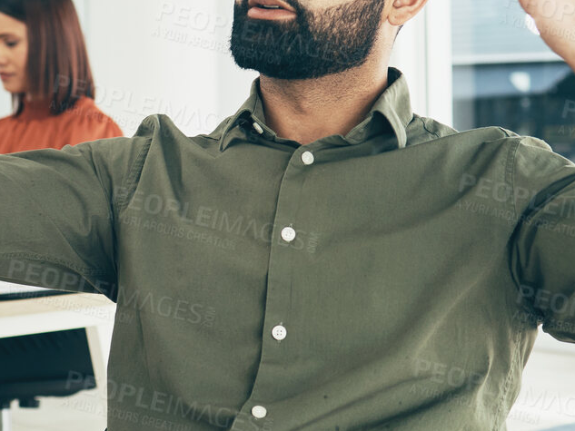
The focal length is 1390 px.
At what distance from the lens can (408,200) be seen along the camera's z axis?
150cm

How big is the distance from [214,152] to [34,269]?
0.25 m

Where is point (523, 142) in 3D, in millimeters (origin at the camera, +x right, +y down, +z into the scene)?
(253, -80, 1522)

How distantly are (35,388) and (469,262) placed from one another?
69.5 inches

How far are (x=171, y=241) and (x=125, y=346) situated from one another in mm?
132

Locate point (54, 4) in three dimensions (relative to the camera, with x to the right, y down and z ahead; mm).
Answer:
(-621, -560, 3645)

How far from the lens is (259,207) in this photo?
5.03 feet

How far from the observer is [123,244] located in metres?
1.59

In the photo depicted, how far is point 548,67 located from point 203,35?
1480 millimetres

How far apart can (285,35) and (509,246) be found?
1.07 feet

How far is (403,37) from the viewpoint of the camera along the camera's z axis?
19.3ft

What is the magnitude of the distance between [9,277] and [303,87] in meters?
0.41

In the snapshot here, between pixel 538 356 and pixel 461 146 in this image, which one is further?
pixel 538 356

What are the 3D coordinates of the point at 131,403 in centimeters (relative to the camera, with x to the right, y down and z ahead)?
(-17, 20, 153)

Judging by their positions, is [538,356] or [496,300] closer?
[496,300]

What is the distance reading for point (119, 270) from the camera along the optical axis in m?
1.61

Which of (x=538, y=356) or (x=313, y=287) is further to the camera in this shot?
(x=538, y=356)

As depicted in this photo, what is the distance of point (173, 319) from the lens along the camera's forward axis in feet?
4.92

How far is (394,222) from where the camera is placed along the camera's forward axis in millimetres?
1491

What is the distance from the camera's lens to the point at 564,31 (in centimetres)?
121

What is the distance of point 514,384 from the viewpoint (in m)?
1.54
